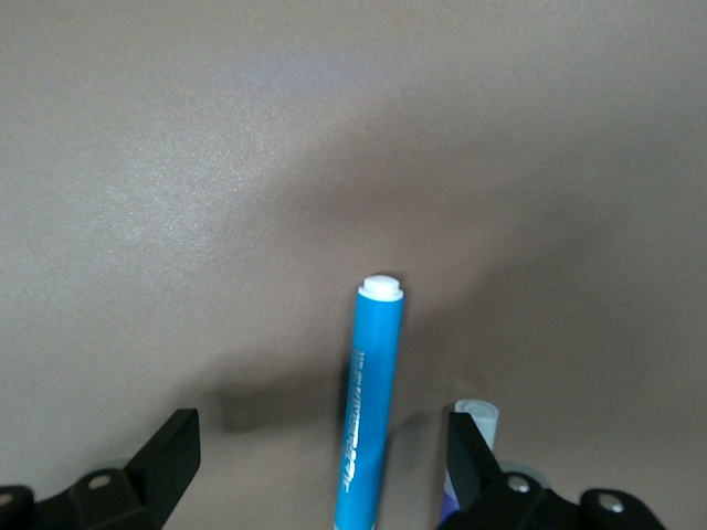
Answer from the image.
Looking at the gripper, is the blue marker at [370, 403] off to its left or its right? right
